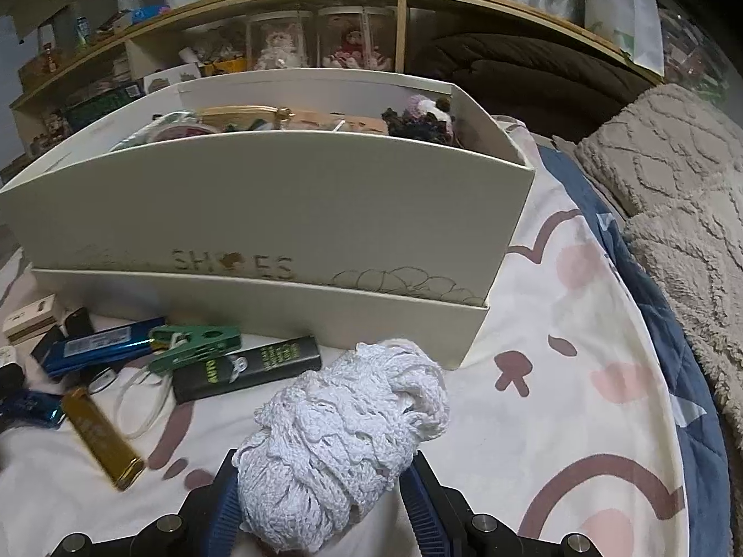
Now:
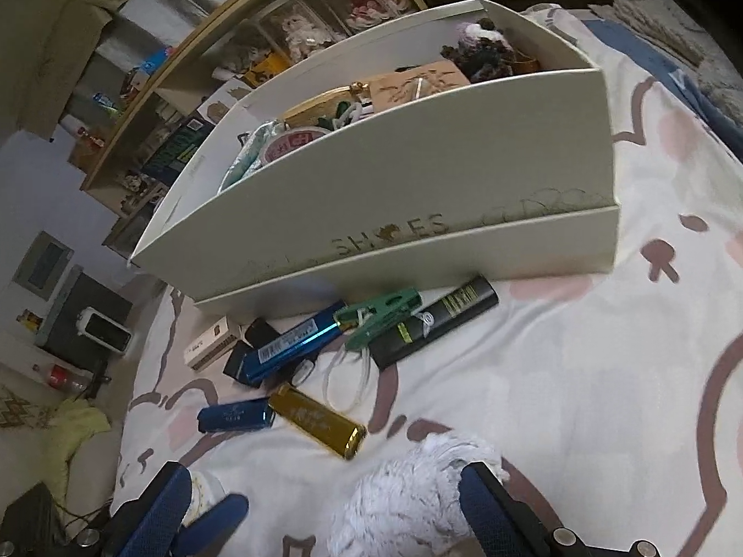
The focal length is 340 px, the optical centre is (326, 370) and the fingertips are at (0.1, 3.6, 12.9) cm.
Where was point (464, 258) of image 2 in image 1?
[301, 312]
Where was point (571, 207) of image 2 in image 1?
[434, 295]
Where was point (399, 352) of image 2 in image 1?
[201, 390]
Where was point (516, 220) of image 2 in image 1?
[368, 290]
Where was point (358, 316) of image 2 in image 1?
[171, 339]
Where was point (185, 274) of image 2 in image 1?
[33, 234]
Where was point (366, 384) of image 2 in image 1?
[158, 413]
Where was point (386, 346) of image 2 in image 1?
[189, 380]
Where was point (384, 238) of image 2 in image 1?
[225, 265]
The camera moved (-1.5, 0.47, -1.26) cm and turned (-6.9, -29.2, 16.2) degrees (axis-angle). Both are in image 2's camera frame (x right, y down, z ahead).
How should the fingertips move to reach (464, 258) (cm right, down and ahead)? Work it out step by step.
Same point in image 1: (301, 312)
Lens distortion: too large to triangulate
Estimated depth: about 15.9 cm
Right of the camera: about 7.1 cm
Down from the camera: about -5.8 cm
Offset = (right, down, depth) - fingertips = (7.1, -5.8, 15.9) - (0.1, 3.6, 12.9) = (7.0, -9.4, 3.0) cm
Would closing now pinch that exact spot? no
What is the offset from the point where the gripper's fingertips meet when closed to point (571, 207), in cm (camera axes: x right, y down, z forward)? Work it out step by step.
Same point in image 1: (434, 295)
Lens distortion: too large to triangulate
Estimated depth: about 11.1 cm
Right of the camera: about 11.1 cm
Down from the camera: about -7.4 cm
Offset = (right, down, depth) - fingertips = (11.1, -7.4, 11.1) - (0.1, 3.6, 12.9) = (11.0, -11.0, -1.8) cm
Would closing now pinch that exact spot? no
